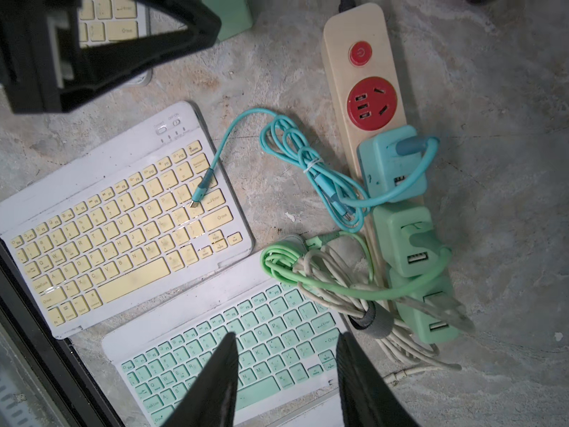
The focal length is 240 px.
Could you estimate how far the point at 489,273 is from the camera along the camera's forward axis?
0.229 metres

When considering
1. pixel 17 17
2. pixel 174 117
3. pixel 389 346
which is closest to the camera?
pixel 17 17

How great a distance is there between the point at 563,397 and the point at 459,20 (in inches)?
13.71

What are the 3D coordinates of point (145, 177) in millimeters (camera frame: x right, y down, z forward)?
(-136, -33, 233)

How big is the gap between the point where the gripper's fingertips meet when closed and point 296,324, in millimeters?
158

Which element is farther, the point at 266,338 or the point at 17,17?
the point at 266,338

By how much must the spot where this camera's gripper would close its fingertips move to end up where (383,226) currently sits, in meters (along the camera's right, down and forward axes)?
(0.068, -0.042, 0.068)

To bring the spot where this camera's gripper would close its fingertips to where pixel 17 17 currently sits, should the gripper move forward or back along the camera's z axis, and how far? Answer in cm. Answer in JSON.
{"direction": "back", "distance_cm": 2.7}

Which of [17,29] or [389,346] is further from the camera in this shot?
[389,346]

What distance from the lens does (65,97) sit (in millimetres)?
91

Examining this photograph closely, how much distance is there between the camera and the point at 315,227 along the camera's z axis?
0.233 metres

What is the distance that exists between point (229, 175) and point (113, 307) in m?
0.186

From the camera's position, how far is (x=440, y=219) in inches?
8.86

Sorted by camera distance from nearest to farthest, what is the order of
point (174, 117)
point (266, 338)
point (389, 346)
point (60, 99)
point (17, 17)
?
1. point (17, 17)
2. point (60, 99)
3. point (389, 346)
4. point (174, 117)
5. point (266, 338)

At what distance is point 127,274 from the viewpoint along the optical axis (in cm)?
25.0

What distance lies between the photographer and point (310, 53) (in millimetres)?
213

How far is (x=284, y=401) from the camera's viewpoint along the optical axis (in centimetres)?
25.8

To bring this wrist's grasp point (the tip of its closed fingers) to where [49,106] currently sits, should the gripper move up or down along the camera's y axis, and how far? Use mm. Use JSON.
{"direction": "up", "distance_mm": 87}

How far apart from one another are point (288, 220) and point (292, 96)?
0.351 ft

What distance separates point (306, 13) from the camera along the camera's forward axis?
0.209 metres

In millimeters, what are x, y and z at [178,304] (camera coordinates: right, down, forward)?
(-110, 89, 249)

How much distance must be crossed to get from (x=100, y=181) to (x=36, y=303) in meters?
0.160

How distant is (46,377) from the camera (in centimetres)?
27.4

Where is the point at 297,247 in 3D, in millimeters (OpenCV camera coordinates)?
(12, 29, 220)

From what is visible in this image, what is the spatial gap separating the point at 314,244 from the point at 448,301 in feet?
0.356

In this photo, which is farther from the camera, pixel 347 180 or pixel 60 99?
pixel 347 180

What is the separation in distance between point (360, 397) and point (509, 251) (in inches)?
9.73
